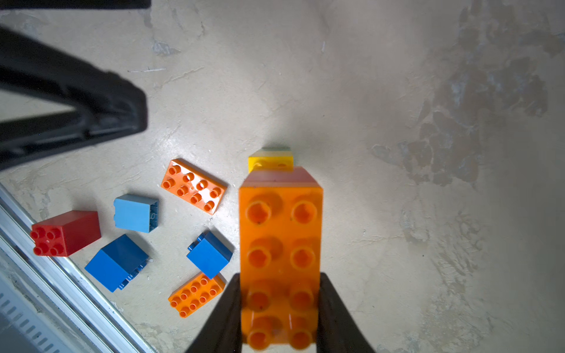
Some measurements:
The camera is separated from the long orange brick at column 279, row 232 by 8.5 cm.
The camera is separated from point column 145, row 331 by 26.4 cm.
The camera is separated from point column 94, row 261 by 21.1 cm.
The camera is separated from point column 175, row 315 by 25.8 cm.
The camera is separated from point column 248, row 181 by 9.3 cm.
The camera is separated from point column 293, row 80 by 20.2 cm.
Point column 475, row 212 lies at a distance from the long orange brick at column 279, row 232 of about 26.0 cm.
